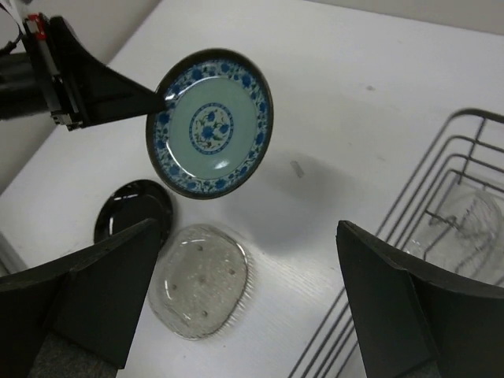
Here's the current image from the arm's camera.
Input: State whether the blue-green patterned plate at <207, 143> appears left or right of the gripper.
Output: left
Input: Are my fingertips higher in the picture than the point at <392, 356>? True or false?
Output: true
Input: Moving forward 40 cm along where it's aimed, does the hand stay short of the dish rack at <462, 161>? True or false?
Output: false
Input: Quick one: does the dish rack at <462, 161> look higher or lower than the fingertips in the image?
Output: higher
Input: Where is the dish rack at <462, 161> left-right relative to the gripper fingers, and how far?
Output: right 26.0 cm
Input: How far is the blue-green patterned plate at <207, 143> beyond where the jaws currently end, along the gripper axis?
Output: 16.0 cm
